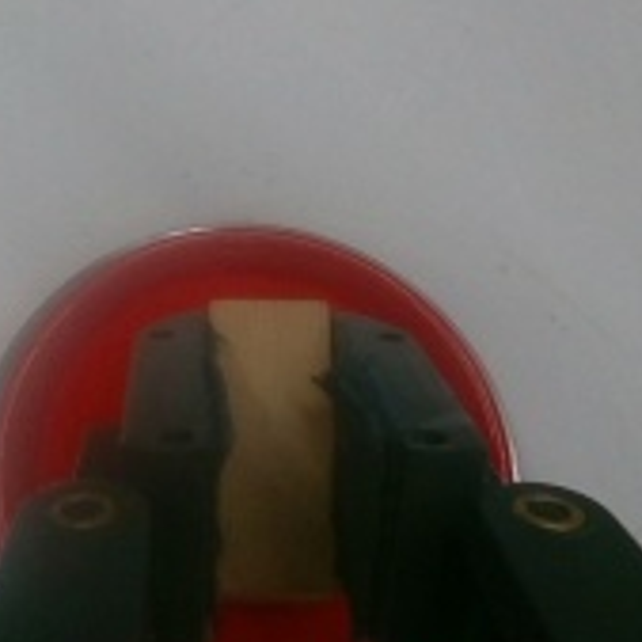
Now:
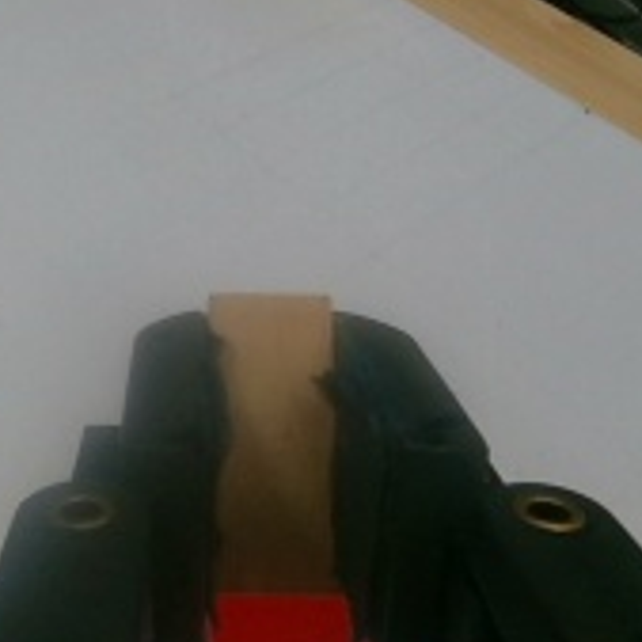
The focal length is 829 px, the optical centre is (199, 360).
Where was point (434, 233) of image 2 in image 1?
out of view
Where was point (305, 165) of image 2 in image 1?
out of view
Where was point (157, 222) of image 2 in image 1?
out of view
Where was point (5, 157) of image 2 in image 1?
out of view
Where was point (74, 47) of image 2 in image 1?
out of view
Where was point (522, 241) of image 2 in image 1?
out of view
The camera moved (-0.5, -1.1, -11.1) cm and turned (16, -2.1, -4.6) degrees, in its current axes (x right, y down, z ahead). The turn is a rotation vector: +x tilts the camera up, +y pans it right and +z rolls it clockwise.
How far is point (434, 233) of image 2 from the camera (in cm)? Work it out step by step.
Same point in image 1: out of view, so can't triangulate
Depth by eye ≈ 32.6 cm
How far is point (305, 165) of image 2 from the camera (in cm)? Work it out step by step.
Same point in image 1: out of view, so can't triangulate
Depth by eye ≈ 34.4 cm
